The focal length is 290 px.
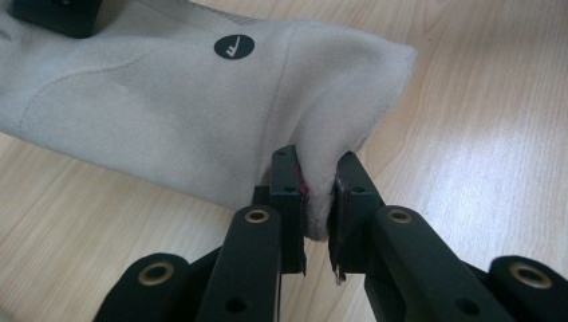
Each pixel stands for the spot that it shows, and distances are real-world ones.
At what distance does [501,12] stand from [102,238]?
12.98 inches

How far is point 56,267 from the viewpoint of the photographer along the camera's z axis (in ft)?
0.636

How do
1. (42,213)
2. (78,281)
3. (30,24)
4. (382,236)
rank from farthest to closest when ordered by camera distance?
(42,213) → (78,281) → (30,24) → (382,236)

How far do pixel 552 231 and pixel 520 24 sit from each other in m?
0.148

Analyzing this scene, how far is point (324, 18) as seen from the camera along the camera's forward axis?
238mm

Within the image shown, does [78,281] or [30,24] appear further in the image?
[78,281]

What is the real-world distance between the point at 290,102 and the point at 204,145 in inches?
1.67

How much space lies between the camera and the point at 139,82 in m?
0.142

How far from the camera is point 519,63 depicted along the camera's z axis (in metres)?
0.198

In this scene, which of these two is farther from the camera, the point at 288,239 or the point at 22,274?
the point at 22,274

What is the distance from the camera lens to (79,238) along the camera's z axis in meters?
0.200

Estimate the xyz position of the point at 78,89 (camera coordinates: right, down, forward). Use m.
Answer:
(-0.096, -0.034, 0.134)

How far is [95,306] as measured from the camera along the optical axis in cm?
18.1

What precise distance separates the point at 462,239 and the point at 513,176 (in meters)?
0.051

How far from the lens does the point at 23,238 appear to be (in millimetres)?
206

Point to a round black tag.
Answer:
(233, 46)

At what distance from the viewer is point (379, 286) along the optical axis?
72 millimetres

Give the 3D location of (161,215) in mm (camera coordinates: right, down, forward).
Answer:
(-83, 37, 197)
